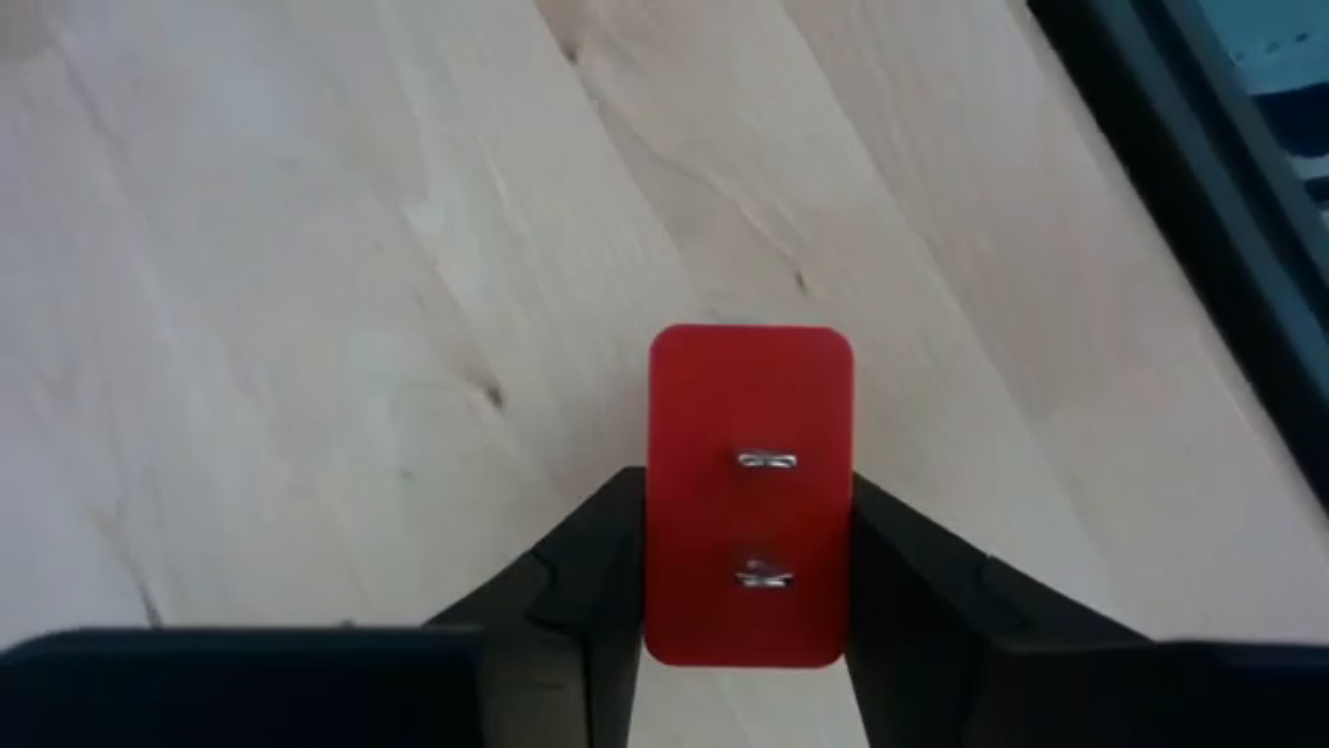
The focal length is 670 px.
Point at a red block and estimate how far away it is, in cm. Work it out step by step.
Pixel: (750, 493)
Opposite edges: (745, 665), (753, 324)
Size in pixels = sqrt((753 - 745)**2 + (665 - 324)**2) = 341 px
Physical size ~ 4.5 cm
Depth = focal length * physical size / size in pixels = 670 * 4.5 / 341 = 8.8 cm
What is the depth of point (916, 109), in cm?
14.5
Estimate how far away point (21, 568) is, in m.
0.14
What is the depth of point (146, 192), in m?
0.14
